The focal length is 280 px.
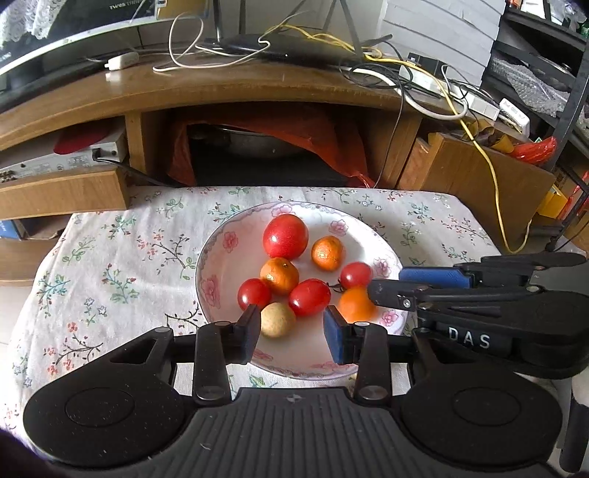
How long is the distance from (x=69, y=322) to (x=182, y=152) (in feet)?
0.863

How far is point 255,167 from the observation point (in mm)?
421

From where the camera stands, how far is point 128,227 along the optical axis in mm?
273

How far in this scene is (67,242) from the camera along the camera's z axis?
23.7cm

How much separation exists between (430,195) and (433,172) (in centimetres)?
3.7

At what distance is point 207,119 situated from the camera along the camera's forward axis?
1.142 ft

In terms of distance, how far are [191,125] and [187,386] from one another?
335mm

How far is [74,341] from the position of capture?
17.1 cm

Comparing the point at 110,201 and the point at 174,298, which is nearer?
the point at 174,298

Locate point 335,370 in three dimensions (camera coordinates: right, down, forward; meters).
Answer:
(0.029, 0.086, 0.177)

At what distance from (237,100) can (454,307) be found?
279 millimetres

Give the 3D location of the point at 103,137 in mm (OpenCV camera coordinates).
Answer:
(-249, -145, 277)

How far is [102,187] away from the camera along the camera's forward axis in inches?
10.15

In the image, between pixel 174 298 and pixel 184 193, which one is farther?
pixel 184 193

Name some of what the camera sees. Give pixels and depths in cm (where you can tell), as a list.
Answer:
- router (295, 46): 36.1 cm
- old media player (59, 162)

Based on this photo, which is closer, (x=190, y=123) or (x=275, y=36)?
(x=190, y=123)

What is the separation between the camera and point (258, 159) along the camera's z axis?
0.424 metres

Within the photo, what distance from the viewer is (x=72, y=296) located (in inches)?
7.78
